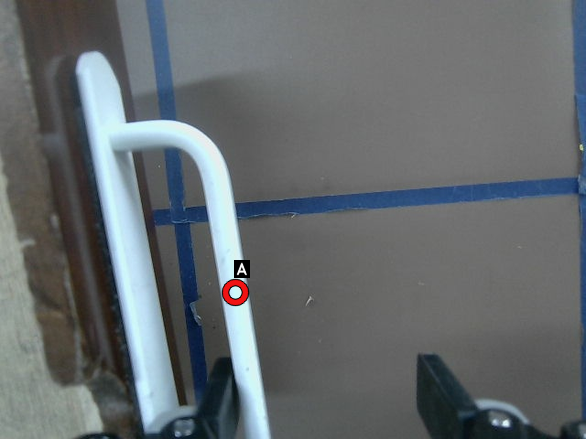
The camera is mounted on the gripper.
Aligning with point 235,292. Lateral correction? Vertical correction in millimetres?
left: 30 mm, then up: 39 mm

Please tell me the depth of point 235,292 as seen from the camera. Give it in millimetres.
129 mm

